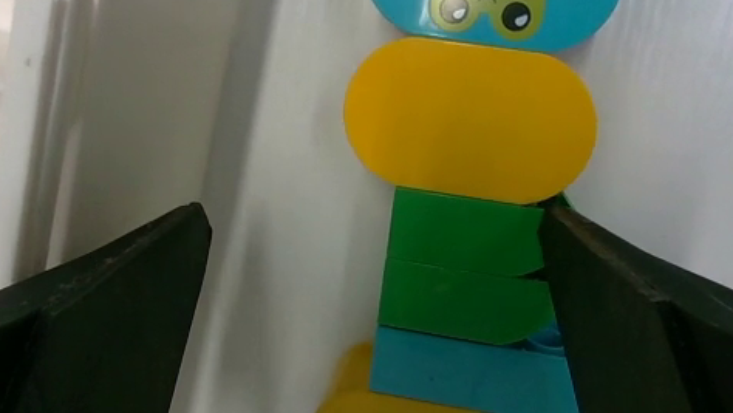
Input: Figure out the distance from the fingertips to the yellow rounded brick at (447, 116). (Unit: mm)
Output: About 32mm
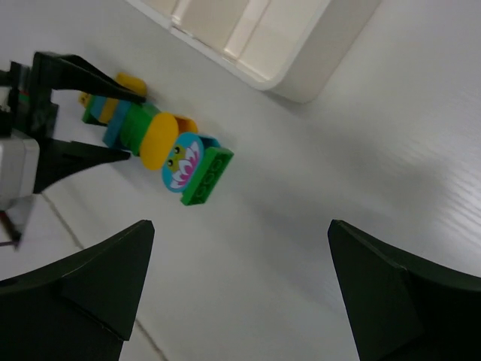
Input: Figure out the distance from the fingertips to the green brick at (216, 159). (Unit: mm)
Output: About 138mm
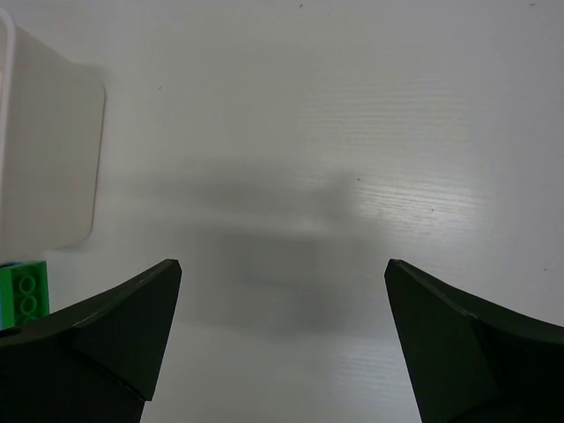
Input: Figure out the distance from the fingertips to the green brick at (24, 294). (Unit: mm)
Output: About 229mm
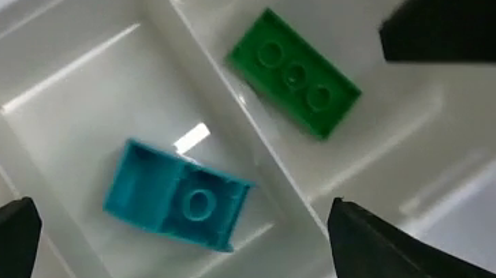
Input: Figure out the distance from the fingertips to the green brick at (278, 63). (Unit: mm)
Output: About 128mm
